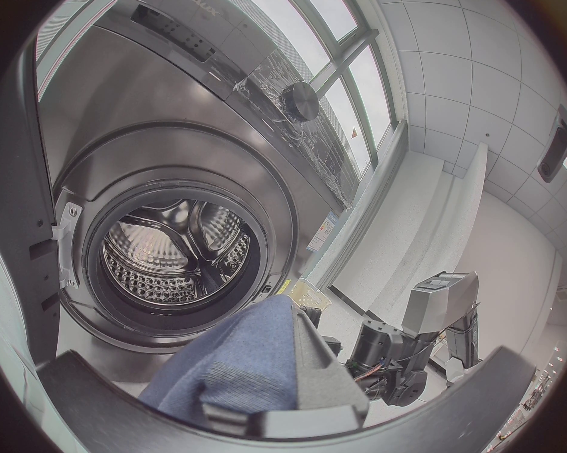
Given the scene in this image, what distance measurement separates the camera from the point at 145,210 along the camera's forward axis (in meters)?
0.354

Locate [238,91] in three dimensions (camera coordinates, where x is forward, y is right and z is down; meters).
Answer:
(0.142, -0.052, -0.156)

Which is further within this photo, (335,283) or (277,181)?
(335,283)

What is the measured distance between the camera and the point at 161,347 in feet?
0.766

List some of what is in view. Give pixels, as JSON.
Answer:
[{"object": "cloth", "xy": [241, 358]}]

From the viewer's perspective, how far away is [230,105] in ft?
0.481

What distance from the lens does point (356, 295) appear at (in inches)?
84.31

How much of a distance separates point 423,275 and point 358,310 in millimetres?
1130

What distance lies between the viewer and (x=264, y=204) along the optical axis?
25.6cm

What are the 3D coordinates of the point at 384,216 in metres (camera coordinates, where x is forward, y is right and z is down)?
(2.209, 1.601, -0.162)

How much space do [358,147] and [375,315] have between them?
2.369 m

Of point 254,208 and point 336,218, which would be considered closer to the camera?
point 254,208

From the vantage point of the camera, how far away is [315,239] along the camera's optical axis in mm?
383

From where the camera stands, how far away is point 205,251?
54.2 cm

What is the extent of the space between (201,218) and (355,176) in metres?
0.474

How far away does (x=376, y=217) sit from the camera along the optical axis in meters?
2.265

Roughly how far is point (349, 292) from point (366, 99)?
2.584 metres

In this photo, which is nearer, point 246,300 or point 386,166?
point 246,300
